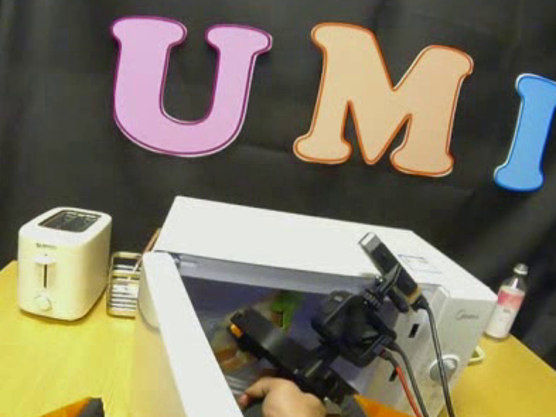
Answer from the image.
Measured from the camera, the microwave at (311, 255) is 20.4 inches away.
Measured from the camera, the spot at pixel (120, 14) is 30.4 inches away.
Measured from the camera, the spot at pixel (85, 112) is 32.1 inches away.
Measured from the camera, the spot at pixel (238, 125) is 33.1 inches away.
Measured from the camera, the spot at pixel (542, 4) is 32.4 inches away.
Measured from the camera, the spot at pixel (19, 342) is 22.0 inches away.
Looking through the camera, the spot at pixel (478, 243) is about 36.2 inches away.
